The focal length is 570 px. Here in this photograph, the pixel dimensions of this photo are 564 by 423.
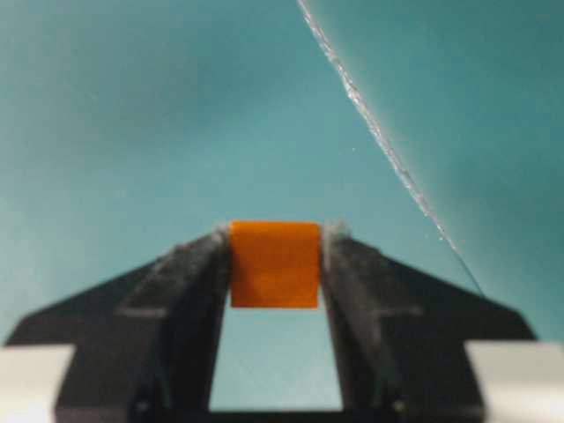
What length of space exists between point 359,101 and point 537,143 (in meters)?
0.095

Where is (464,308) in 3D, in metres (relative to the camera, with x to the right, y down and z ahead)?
(0.030, 0.014, 0.091)

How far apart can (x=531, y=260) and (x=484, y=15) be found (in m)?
0.130

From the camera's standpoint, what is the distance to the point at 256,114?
0.309 metres

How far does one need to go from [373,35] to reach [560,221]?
138 mm

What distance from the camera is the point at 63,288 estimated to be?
0.992ft

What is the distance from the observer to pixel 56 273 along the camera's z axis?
0.991 ft

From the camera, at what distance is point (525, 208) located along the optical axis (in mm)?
301

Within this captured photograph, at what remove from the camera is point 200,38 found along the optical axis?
30.9cm

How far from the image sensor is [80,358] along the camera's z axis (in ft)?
0.249

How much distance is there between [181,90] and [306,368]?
0.536 feet

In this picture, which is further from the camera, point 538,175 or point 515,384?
point 538,175

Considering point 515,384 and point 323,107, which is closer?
point 515,384

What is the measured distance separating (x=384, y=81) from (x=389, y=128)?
0.082 ft

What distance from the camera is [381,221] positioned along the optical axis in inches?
12.19

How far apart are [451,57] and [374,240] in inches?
4.09

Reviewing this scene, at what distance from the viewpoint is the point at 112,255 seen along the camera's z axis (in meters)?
0.304

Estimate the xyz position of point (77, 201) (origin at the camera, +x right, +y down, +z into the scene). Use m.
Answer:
(-0.107, -0.010, 0.304)

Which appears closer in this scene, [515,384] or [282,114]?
[515,384]

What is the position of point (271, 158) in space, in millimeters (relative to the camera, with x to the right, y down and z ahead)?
(-4, -33, 309)

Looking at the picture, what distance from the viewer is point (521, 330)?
0.085m
